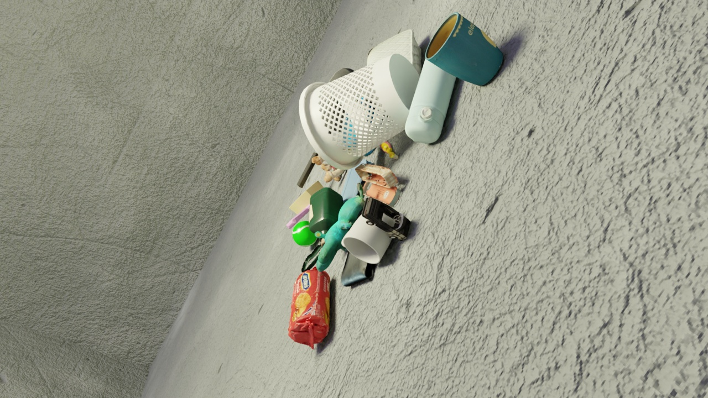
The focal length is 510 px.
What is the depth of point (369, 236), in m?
0.85
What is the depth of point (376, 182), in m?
0.99
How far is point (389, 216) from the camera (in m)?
0.81
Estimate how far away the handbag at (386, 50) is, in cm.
117.3
